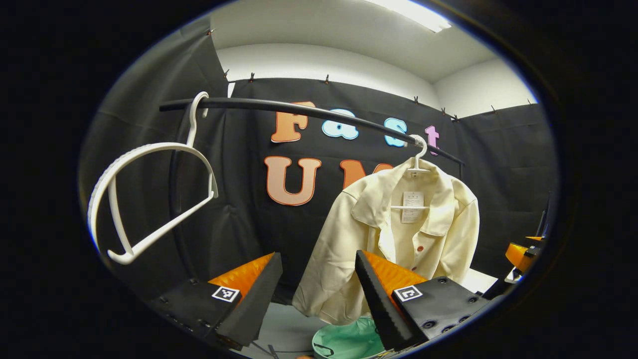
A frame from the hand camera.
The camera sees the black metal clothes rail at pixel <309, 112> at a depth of 24.1 centimetres.
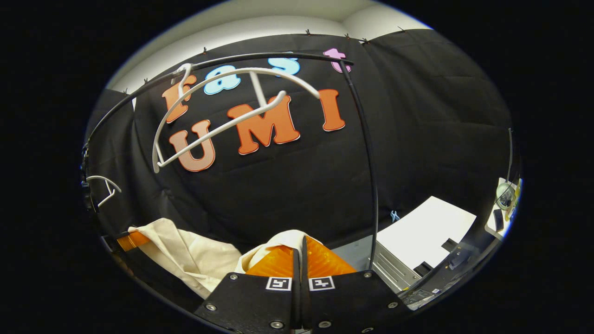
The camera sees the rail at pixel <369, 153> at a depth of 40.2 centimetres.
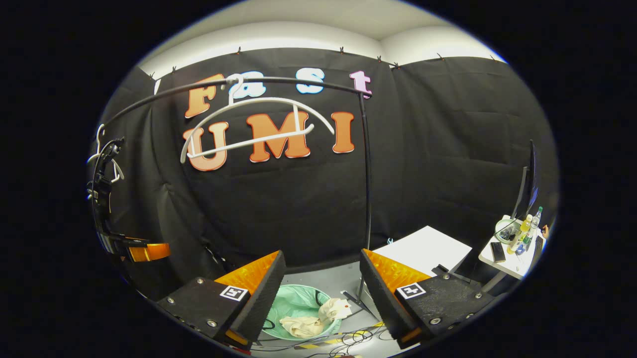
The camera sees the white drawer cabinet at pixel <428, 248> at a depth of 59.3 centimetres.
